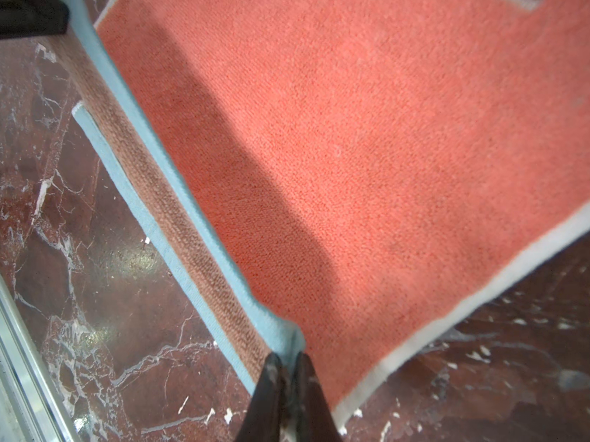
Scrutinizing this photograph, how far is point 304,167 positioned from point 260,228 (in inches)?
1.44

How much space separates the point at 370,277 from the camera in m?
0.113

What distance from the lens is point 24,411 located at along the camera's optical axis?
0.768ft

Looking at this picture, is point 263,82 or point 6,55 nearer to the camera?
point 263,82

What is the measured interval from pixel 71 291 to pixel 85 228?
5.5cm

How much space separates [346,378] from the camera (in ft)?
0.378

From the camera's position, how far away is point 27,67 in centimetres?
22.3

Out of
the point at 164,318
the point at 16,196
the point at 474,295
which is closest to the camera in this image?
the point at 474,295

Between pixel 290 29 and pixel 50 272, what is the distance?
0.271 meters

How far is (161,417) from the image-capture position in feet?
0.547

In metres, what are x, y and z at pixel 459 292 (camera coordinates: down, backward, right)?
(0.027, -0.103, 0.066)

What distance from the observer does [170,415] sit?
0.163 meters

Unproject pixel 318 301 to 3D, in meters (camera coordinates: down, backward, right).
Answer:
(0.036, -0.120, 0.011)

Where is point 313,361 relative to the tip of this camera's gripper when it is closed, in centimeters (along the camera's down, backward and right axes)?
(1.2, -2.5, 1.4)

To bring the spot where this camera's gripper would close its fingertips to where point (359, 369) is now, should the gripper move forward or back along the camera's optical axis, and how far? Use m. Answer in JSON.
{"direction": "forward", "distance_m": 0.020}

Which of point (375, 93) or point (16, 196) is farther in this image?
point (16, 196)

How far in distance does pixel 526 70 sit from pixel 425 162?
0.138 feet

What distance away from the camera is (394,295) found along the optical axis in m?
0.110

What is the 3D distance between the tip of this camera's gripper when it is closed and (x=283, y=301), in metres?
0.034

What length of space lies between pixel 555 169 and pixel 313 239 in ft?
0.298

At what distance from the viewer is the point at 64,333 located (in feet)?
0.684

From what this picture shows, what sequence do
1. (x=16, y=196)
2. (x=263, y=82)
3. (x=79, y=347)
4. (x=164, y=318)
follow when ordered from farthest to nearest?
(x=16, y=196), (x=79, y=347), (x=164, y=318), (x=263, y=82)

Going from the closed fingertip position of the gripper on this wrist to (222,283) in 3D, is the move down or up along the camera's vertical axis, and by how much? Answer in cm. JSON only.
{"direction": "up", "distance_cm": 2.3}

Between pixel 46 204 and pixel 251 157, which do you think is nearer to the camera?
pixel 251 157

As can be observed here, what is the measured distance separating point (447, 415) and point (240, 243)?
0.381ft

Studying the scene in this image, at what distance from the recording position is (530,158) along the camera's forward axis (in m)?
0.093

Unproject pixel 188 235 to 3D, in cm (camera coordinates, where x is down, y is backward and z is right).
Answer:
(0.7, -12.7, -5.5)
